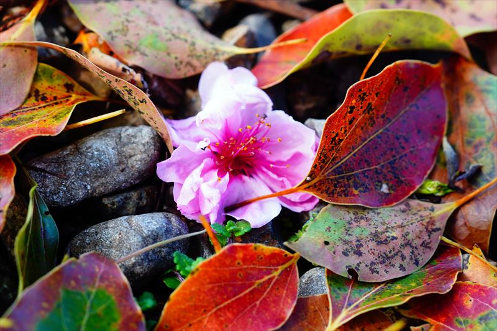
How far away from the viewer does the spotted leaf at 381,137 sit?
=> 7.1 inches
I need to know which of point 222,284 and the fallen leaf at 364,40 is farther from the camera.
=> The fallen leaf at 364,40
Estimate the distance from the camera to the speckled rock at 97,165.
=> 6.8 inches
